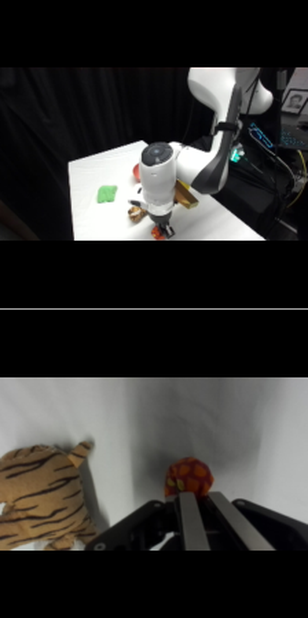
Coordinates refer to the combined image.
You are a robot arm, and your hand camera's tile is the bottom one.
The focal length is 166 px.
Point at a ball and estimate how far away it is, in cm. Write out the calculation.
Pixel: (189, 476)
Edge pixels: (165, 476), (212, 476)
Apparent size = 212 - 165 = 47 px
Physical size ≈ 3.8 cm
Distance = focal length · physical size / apparent size = 166 · 3.8 / 47 = 13.4 cm
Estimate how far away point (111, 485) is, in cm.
17.5
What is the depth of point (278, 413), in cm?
15.3
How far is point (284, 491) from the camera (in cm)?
17.3
